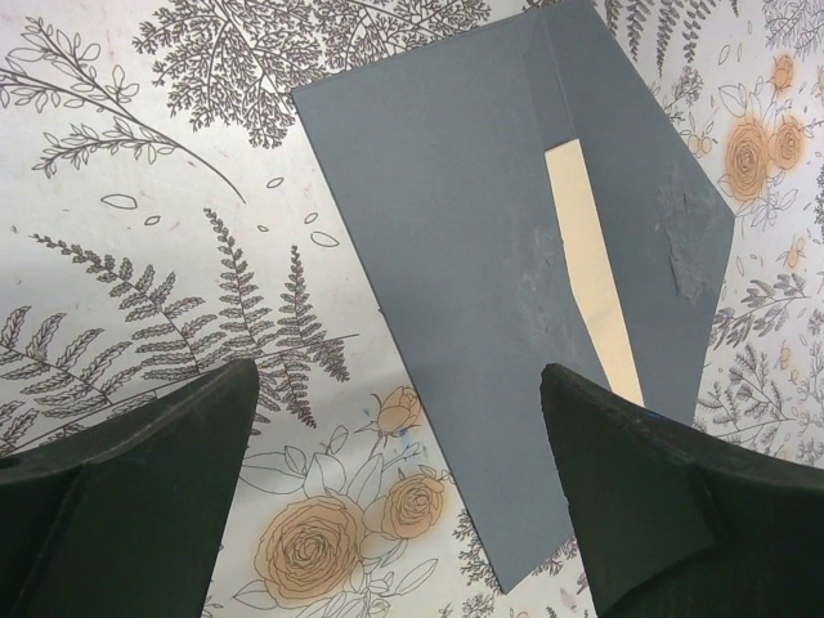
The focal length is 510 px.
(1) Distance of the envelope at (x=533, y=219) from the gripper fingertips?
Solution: 9 cm
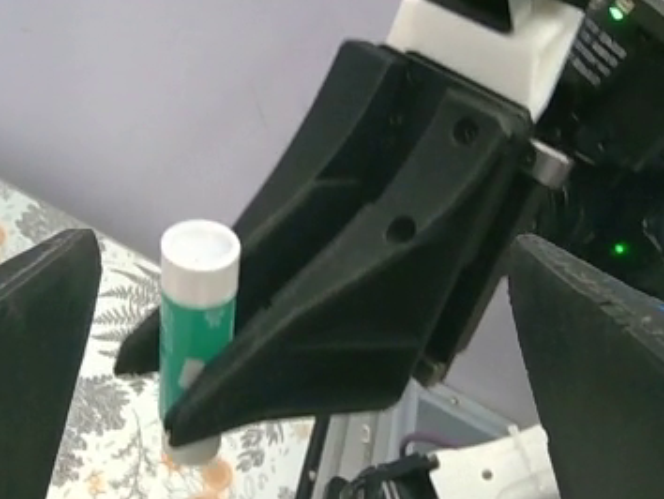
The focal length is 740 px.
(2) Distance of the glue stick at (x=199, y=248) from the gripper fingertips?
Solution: 4 cm
